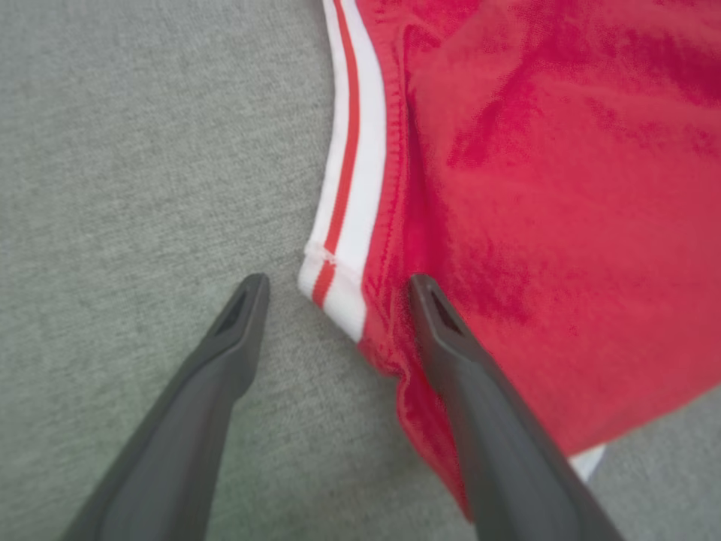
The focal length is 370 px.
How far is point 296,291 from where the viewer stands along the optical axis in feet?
0.34

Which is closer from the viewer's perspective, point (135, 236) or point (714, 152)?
point (135, 236)

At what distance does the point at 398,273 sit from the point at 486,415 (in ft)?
0.16

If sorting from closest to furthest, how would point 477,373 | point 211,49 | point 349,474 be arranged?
point 477,373
point 349,474
point 211,49

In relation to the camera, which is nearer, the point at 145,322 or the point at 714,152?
the point at 145,322

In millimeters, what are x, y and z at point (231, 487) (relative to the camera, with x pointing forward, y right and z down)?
(89, -32, 53)

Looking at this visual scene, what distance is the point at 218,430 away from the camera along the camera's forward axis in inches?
2.68

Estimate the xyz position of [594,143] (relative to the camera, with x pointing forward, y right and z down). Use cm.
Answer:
(12.3, 7.9, -4.3)

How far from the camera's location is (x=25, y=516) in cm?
8.2

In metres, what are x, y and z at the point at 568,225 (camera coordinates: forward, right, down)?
(0.112, 0.063, -0.014)

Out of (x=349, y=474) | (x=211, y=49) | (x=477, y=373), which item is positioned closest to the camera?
(x=477, y=373)

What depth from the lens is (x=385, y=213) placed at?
108 millimetres

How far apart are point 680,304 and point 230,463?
134 mm

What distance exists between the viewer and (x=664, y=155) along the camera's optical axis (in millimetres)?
124

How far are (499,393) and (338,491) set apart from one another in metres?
0.05

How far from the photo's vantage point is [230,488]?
89 mm

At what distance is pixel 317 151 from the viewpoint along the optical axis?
115 millimetres

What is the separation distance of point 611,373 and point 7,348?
161 mm

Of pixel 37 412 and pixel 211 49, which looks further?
pixel 211 49

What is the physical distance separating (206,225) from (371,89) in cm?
6.9

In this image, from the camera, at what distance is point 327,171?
0.11m

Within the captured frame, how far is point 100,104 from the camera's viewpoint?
11.2 cm

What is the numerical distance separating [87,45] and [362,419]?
0.503ft
